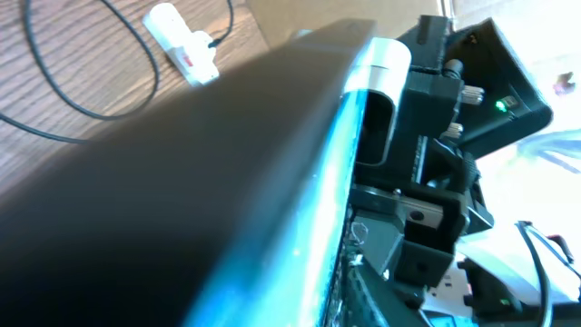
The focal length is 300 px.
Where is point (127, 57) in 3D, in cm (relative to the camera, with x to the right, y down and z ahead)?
(-23.1, -15.0, 41.3)

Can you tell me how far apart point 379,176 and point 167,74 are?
0.439 metres

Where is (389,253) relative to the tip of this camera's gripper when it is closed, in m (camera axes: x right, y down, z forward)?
(0.039, 0.001, 0.019)

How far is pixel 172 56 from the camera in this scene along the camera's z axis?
1.558 feet

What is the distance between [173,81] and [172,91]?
1.9cm

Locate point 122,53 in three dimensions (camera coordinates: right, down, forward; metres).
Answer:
(-0.235, -0.154, 0.406)

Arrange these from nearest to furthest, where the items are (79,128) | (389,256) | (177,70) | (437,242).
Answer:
(389,256)
(437,242)
(79,128)
(177,70)

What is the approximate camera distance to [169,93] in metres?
0.468

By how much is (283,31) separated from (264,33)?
0.055 metres

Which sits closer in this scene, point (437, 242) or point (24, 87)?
point (437, 242)

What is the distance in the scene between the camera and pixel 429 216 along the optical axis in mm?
133

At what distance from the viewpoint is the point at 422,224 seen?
13.8cm

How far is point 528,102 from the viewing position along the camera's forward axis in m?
0.156

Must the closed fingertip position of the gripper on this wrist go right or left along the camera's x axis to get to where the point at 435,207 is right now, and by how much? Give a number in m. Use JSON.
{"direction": "right", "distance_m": 0.065}

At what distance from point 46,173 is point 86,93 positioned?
10.8 cm

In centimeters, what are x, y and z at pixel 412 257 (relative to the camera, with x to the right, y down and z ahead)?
(5.9, 4.6, 14.4)

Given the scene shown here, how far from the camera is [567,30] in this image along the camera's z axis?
641mm

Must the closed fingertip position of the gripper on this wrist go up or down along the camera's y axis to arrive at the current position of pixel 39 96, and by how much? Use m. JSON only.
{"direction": "up", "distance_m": 0.105}

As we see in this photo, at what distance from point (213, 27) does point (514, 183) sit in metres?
1.000

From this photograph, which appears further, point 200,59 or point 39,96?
point 200,59

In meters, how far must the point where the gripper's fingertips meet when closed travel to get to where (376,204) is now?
0.053

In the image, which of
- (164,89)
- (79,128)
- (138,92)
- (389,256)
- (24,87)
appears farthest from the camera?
(164,89)

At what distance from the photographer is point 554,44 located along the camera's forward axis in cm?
66.2

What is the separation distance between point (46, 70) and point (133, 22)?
0.524 ft

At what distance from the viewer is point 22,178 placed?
0.934ft

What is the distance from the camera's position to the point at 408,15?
0.683m
